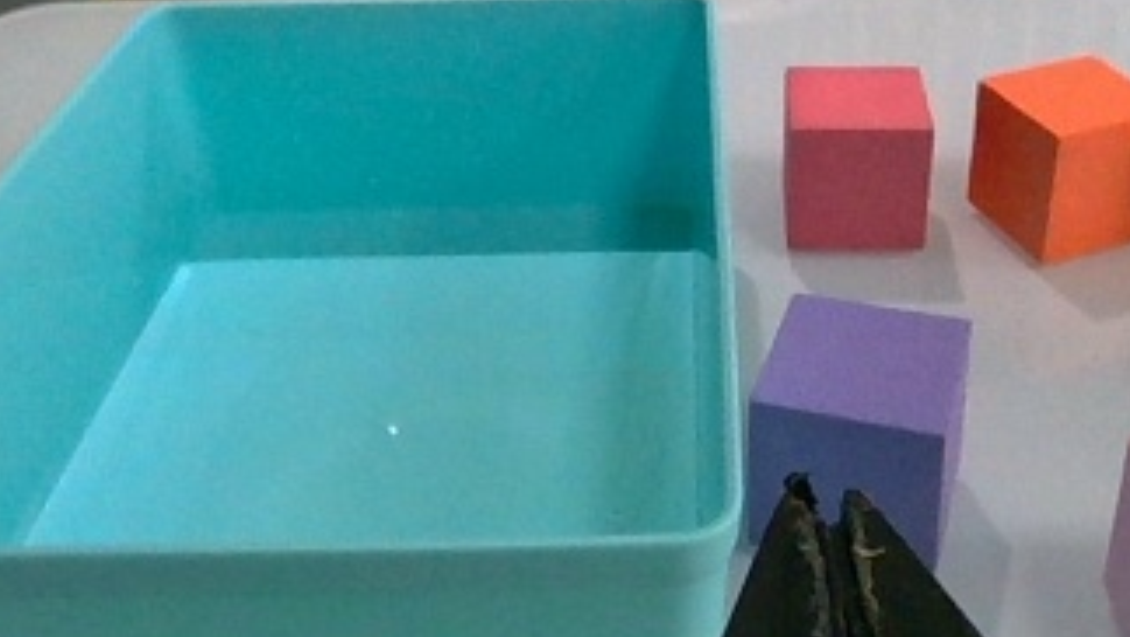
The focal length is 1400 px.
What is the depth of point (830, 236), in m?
0.584
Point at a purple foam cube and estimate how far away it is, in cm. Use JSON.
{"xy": [858, 390], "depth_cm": 41.0}
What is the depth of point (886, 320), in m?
0.439
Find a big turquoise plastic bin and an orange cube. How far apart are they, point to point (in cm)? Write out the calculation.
Big turquoise plastic bin: pixel (285, 460), depth ≈ 48.3 cm
Orange cube: pixel (1068, 138), depth ≈ 54.7 cm
Difference in the image plane ≈ 31.1 cm
Depth difference = 54.7 - 48.3 = 6.4 cm
Straight-line distance = sqrt(difference in the image plane^2 + depth difference^2) = sqrt(31.1^2 + 6.4^2) = 31.8 cm
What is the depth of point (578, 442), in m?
0.488
